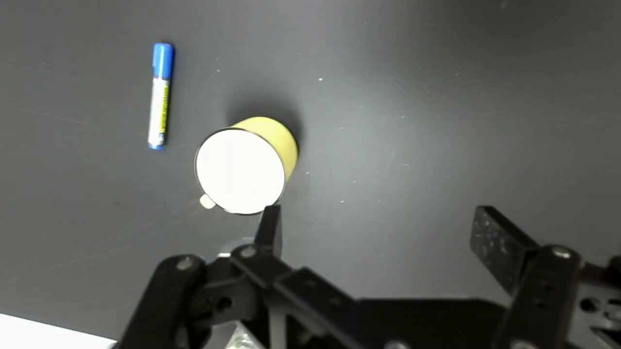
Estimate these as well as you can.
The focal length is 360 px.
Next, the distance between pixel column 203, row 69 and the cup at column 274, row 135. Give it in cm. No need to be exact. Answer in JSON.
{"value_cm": 13}
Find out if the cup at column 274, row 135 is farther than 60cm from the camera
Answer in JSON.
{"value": false}
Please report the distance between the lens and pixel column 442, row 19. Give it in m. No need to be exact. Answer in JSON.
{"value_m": 0.36}
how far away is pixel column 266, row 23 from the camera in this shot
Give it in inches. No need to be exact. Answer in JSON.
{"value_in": 15}
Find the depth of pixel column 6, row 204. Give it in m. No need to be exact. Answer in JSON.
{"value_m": 0.55}
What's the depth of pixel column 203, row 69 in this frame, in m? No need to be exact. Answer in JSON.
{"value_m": 0.42}
